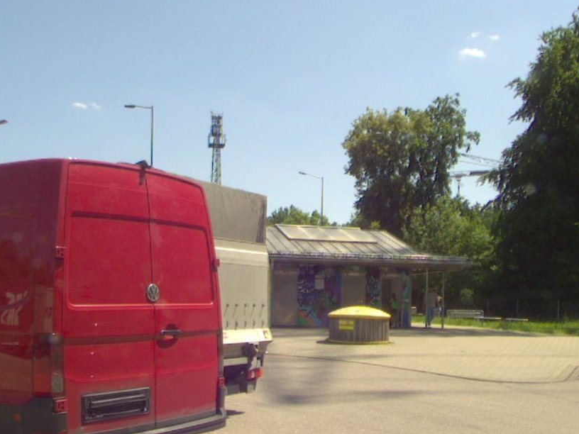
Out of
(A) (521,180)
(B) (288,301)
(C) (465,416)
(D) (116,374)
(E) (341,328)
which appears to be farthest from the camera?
(A) (521,180)

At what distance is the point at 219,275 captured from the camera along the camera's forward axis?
6261mm

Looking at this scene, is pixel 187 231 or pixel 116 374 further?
pixel 187 231

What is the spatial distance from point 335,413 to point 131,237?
189 inches

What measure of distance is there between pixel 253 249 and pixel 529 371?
8.30 metres

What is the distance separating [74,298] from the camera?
491 cm

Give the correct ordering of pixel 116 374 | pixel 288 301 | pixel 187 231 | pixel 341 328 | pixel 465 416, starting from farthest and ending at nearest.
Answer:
pixel 288 301 > pixel 341 328 > pixel 465 416 > pixel 187 231 > pixel 116 374

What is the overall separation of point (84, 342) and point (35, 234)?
2.73 feet

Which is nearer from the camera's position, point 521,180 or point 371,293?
point 371,293

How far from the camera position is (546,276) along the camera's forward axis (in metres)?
52.1

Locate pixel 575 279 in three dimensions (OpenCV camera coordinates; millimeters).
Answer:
(19675, 4180, 48391)

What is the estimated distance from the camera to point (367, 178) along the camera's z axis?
69334 mm

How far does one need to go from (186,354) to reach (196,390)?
32 cm

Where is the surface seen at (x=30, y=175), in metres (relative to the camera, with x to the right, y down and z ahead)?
(-1.92, -0.29, 5.17)

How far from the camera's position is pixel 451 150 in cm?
6460

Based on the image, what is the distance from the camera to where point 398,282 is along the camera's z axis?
104ft

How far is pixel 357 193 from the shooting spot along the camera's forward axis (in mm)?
65311

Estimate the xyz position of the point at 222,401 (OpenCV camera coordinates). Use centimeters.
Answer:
(-59, 154, 592)

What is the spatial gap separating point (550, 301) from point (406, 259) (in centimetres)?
2830

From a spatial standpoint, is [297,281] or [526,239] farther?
[526,239]

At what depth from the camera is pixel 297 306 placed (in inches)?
1148

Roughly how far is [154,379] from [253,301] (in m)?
3.91

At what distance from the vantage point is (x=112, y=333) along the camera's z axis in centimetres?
509
